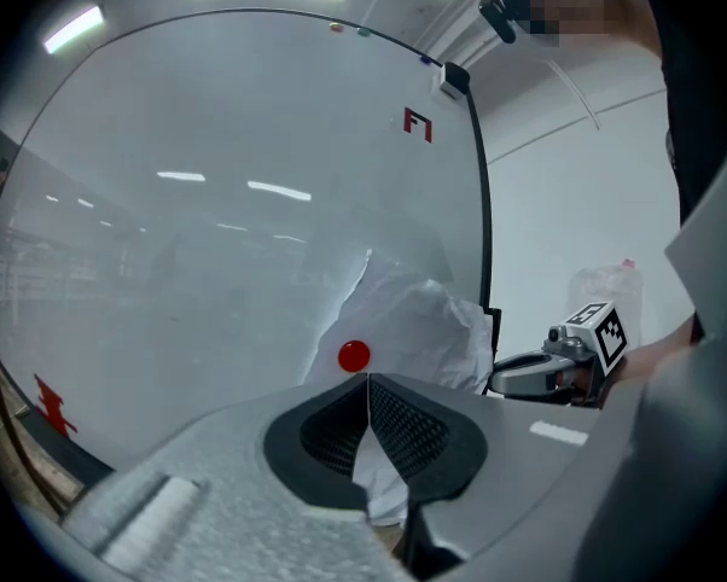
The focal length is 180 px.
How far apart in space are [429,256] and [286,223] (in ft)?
0.504

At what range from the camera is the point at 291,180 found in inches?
5.91

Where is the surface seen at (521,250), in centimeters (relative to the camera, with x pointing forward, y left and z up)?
(75.7, -82.3, 20.8)

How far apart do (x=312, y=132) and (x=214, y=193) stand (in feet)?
0.391

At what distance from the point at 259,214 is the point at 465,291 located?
0.249 metres

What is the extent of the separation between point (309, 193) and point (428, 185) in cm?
14.7

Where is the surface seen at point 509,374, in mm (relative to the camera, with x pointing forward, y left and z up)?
(160, -161, -95)

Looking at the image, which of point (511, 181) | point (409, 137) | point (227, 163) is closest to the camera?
point (227, 163)

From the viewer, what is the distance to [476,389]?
0.614ft

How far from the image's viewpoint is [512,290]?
787 millimetres

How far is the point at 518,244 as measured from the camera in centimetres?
77.3

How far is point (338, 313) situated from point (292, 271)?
55 mm

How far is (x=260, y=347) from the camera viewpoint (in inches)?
5.57

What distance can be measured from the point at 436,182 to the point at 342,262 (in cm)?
16.9

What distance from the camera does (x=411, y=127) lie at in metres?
0.199

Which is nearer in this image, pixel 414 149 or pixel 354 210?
pixel 354 210

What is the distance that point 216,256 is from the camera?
0.130m

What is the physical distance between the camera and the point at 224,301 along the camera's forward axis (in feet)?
0.434

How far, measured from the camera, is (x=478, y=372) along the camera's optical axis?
188 mm

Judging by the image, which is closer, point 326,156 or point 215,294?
point 215,294

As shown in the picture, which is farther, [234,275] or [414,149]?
[414,149]

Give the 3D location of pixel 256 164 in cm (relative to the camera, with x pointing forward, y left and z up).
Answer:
(13.9, 10.3, 12.0)

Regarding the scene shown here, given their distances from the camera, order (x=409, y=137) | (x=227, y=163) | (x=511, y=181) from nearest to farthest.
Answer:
(x=227, y=163) < (x=409, y=137) < (x=511, y=181)
